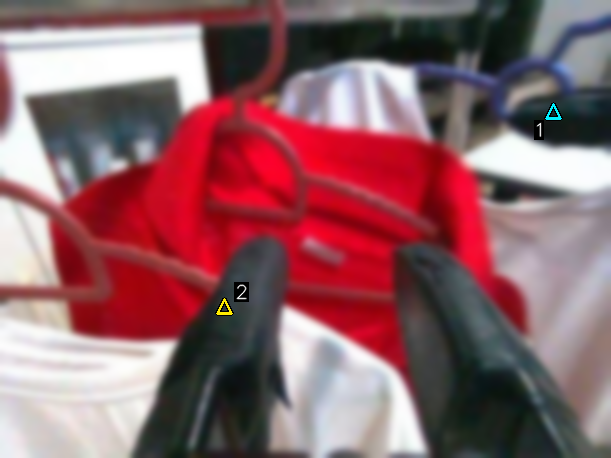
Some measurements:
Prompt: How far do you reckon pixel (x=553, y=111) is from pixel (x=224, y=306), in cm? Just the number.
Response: 23.6

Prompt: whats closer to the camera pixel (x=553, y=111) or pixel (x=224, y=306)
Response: pixel (x=224, y=306)

